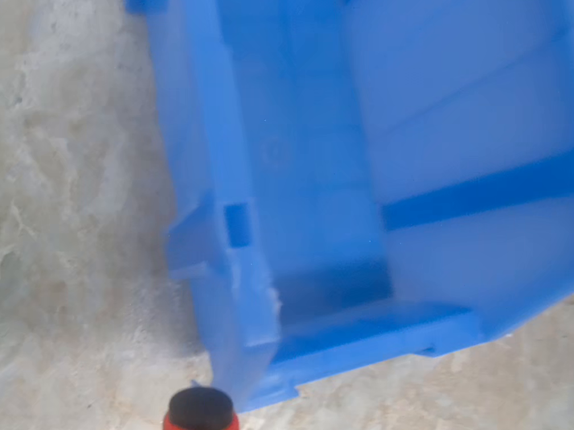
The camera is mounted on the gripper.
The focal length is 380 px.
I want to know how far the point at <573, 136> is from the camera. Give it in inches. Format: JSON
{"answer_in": 6.6}

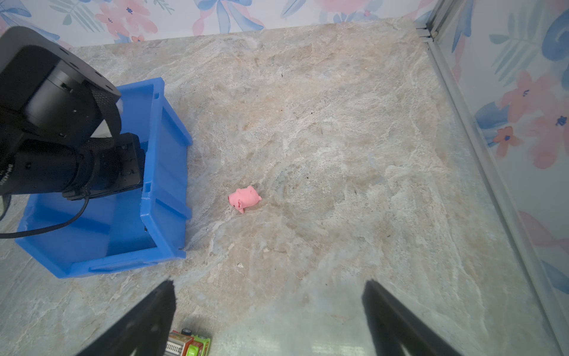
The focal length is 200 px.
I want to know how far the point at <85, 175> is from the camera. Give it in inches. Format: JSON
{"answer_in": 8.5}

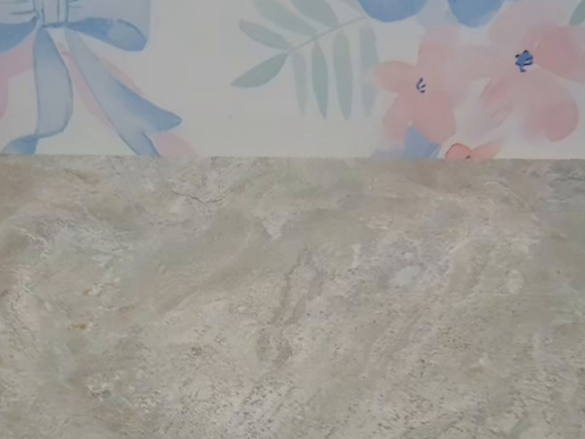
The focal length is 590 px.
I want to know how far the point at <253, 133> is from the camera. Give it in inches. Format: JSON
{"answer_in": 18.6}

